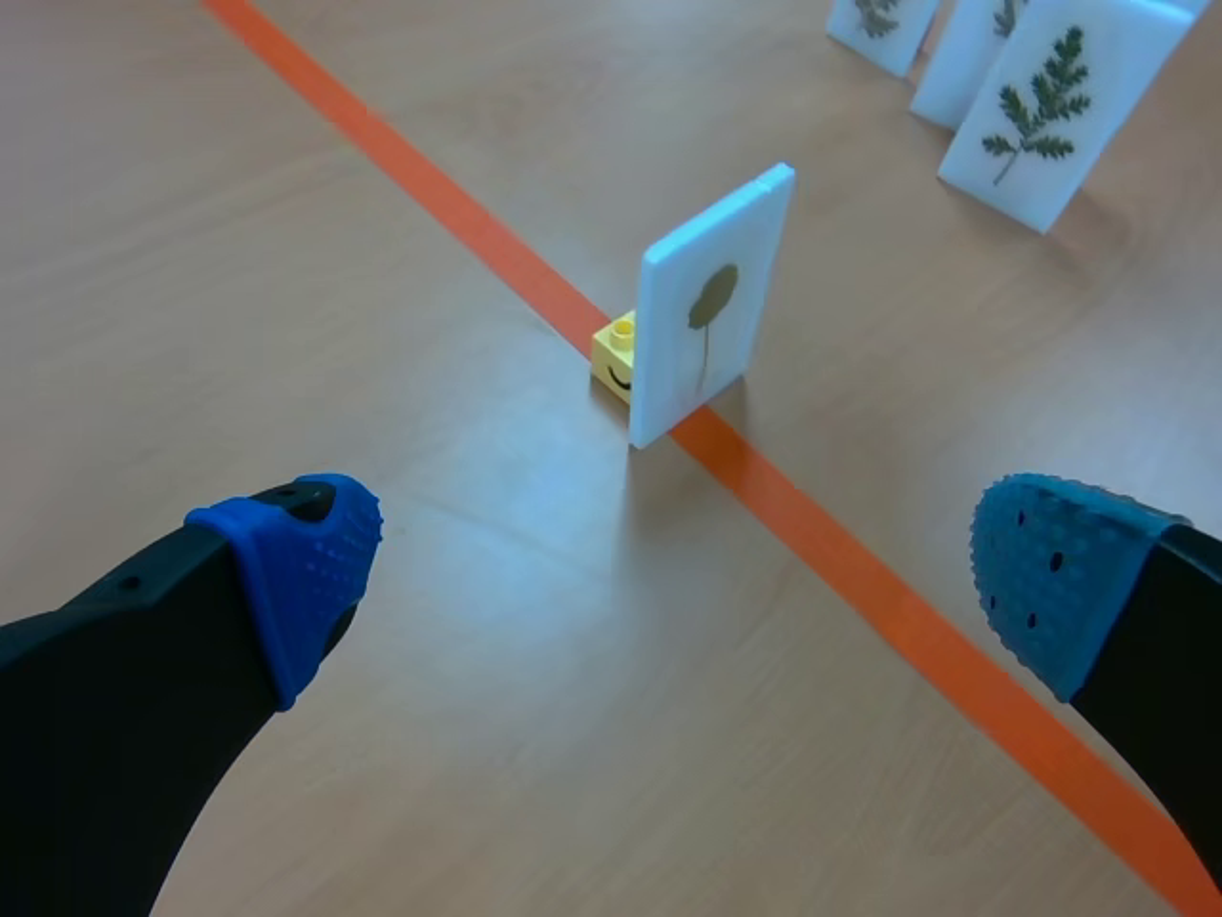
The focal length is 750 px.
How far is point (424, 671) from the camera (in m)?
0.211
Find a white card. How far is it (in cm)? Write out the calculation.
Pixel: (1020, 153)
Endpoints: (1003, 52), (1116, 130)
Size in pixels = sqrt((1116 - 1003)^2 + (130 - 52)^2) = 137 px
Actual size: about 5.5 cm
Depth = focal length * actual size / size in pixels = 750 * 5.5 / 137 = 30.1 cm
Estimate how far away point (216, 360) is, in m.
0.262
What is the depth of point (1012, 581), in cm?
9.9
